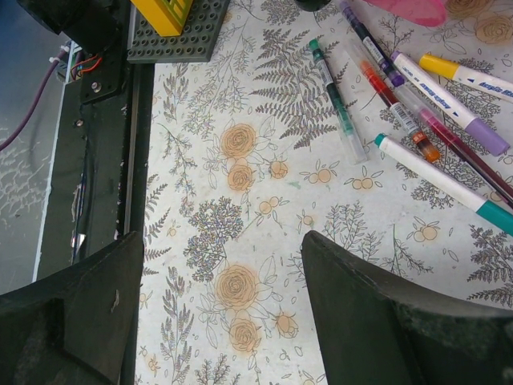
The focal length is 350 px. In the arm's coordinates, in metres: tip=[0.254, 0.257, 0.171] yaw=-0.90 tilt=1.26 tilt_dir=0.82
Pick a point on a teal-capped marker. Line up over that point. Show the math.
Teal-capped marker: pixel (481, 204)
Where the gripper would land: (307, 280)
Offset right in the picture ≈ 0.131 m
Offset up in the picture ≈ 0.044 m
Picture right, in the arm's axes = (cos(yaw), sin(yaw)) = (cos(-0.90), sin(-0.90)) = (0.622, -0.783)
Picture up, in the arm's axes = (-sin(yaw), cos(yaw)) = (0.783, 0.622)
Move = offset right × picture right + offset up × picture up = 0.131 × (0.622, -0.783) + 0.044 × (0.783, 0.622) = (0.116, -0.075) m
Target = tip + move = (0.254, 0.257) + (0.116, -0.075) = (0.370, 0.182) m
Length of the move = √(0.116² + (-0.075)²) = 0.138 m
Lined up before the move (within 0.02 m)? 0.138 ≥ 0.02, so no
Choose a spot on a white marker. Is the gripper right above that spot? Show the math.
White marker: pixel (471, 123)
Where the gripper would land: (307, 280)
Offset right in the picture ≈ 0.138 m
Offset up in the picture ≈ 0.108 m
Picture right, in the arm's axes = (cos(yaw), sin(yaw)) = (cos(-0.90), sin(-0.90)) = (0.622, -0.783)
Picture up, in the arm's axes = (-sin(yaw), cos(yaw)) = (0.783, 0.622)
Move = offset right × picture right + offset up × picture up = 0.138 × (0.622, -0.783) + 0.108 × (0.783, 0.622) = (0.170, -0.041) m
Target = tip + move = (0.254, 0.257) + (0.170, -0.041) = (0.424, 0.216) m
Length of the move = √(0.170² + (-0.041)²) = 0.175 m
Lined up (within 0.02 m)? 0.175 ≥ 0.02, so no
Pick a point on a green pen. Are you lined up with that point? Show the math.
Green pen: pixel (346, 130)
Where the gripper would land: (307, 280)
Offset right in the picture ≈ 0.047 m
Offset up in the picture ≈ 0.126 m
Picture right, in the arm's axes = (cos(yaw), sin(yaw)) = (cos(-0.90), sin(-0.90)) = (0.622, -0.783)
Picture up, in the arm's axes = (-sin(yaw), cos(yaw)) = (0.783, 0.622)
Move = offset right × picture right + offset up × picture up = 0.047 × (0.622, -0.783) + 0.126 × (0.783, 0.622) = (0.128, 0.042) m
Target = tip + move = (0.254, 0.257) + (0.128, 0.042) = (0.382, 0.299) m
Length of the move = √(0.128² + 0.042²) = 0.135 m
Lined up (within 0.02 m)? 0.135 ≥ 0.02, so no
